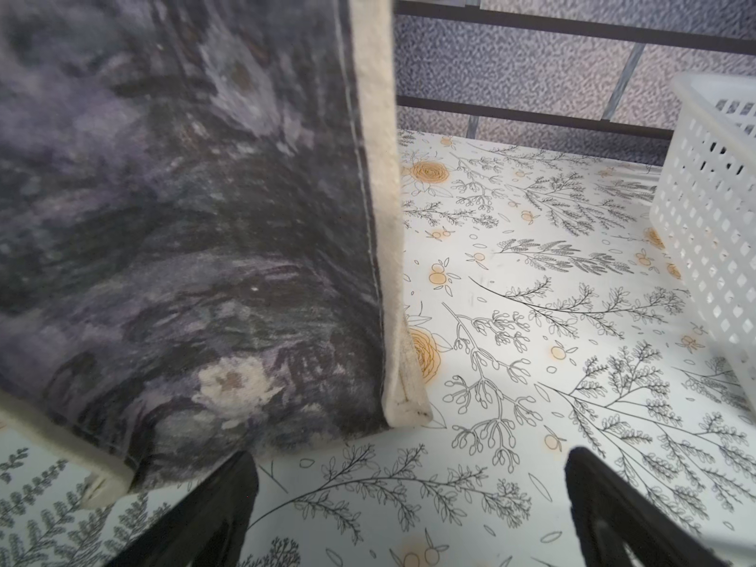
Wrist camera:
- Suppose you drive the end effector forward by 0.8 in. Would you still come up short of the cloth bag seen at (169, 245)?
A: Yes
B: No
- A: Yes
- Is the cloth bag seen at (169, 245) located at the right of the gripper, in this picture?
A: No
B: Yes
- A: No
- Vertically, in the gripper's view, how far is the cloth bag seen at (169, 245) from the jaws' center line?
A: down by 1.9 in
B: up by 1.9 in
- B: up by 1.9 in
